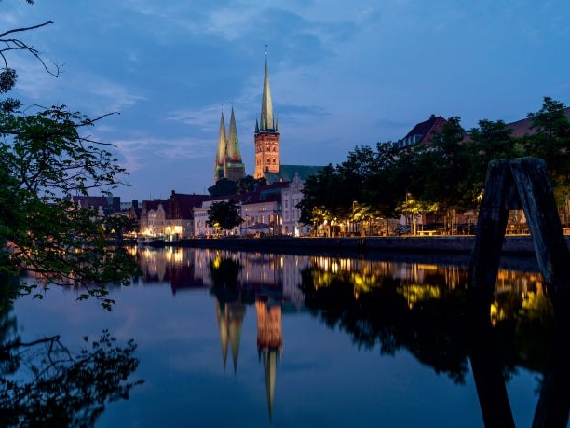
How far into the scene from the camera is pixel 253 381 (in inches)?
451

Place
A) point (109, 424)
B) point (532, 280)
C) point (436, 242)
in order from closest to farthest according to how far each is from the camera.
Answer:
point (109, 424), point (532, 280), point (436, 242)

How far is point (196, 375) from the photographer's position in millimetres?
11972

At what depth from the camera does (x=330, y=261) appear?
55423mm

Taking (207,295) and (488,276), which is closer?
(488,276)

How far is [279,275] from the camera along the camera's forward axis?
134 feet

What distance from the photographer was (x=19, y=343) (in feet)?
49.3

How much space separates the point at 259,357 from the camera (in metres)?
13.7

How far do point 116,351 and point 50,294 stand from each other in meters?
16.1

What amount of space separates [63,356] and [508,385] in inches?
359

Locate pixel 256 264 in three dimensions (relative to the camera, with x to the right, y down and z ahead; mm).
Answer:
(-2608, 4613, 56246)

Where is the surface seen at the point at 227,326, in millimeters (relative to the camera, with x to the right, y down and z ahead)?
(-1769, 3479, 18907)

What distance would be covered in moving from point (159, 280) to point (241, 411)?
3108 centimetres

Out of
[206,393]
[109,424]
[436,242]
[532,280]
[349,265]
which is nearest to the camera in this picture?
[109,424]

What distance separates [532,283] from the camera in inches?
1073

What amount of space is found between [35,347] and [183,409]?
6.71 metres

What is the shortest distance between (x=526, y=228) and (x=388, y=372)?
4259cm

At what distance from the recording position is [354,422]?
345 inches

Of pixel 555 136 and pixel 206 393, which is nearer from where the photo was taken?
pixel 206 393

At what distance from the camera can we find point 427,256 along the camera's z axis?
54518 mm

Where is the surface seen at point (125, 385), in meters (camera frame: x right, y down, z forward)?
(-2.82, 3.03, 10.77)

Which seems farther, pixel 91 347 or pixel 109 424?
pixel 91 347

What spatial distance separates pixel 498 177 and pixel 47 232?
1137 cm
